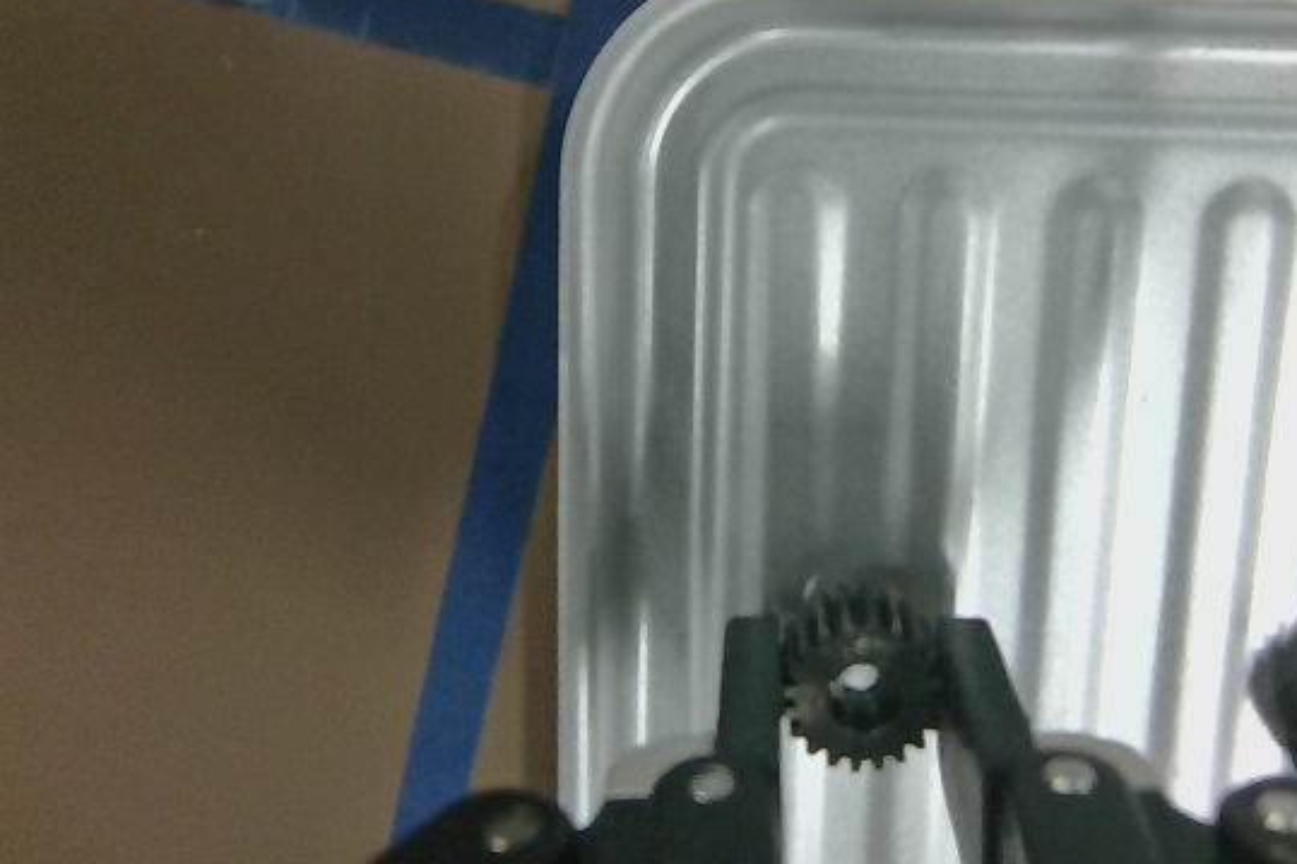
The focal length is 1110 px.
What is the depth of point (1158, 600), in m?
0.16
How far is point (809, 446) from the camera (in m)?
0.15
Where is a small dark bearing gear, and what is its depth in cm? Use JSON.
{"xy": [857, 653], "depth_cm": 14.6}
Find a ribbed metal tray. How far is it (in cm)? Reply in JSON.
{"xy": [1088, 297], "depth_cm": 15.0}
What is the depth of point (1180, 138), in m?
0.15
